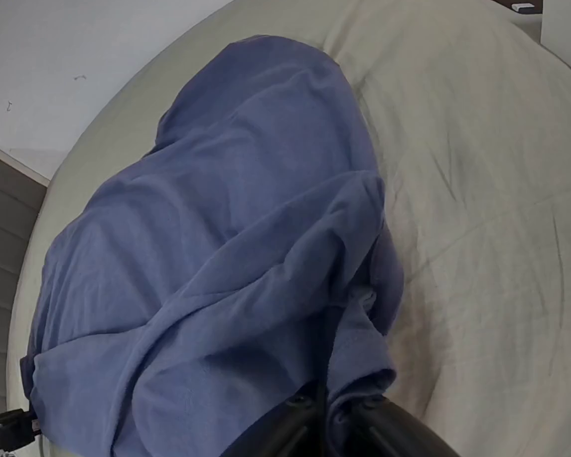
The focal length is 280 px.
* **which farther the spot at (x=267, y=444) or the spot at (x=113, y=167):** the spot at (x=113, y=167)
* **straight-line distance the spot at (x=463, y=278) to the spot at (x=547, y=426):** 8.5cm
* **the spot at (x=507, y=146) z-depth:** 12.9cm
